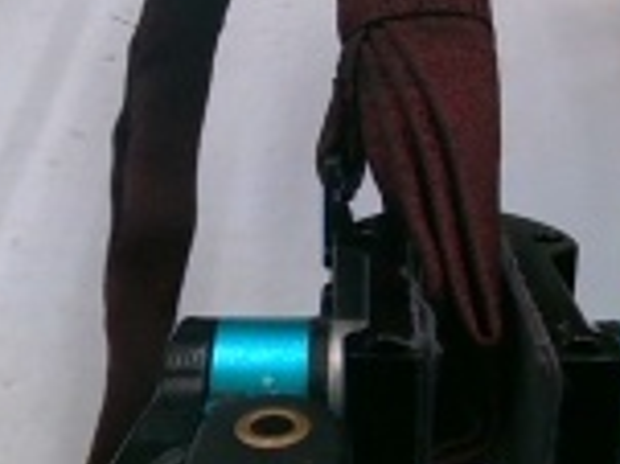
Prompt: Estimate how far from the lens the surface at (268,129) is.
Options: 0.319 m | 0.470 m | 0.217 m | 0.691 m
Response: 0.319 m

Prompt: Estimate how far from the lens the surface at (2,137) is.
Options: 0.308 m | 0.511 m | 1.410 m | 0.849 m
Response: 0.308 m

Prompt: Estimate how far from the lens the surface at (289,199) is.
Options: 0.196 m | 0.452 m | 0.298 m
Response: 0.298 m

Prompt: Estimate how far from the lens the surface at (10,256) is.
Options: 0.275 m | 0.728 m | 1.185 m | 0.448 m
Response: 0.275 m

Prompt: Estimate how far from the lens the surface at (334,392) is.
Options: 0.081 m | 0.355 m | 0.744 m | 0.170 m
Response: 0.081 m

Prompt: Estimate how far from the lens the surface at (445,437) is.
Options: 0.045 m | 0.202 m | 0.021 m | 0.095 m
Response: 0.095 m

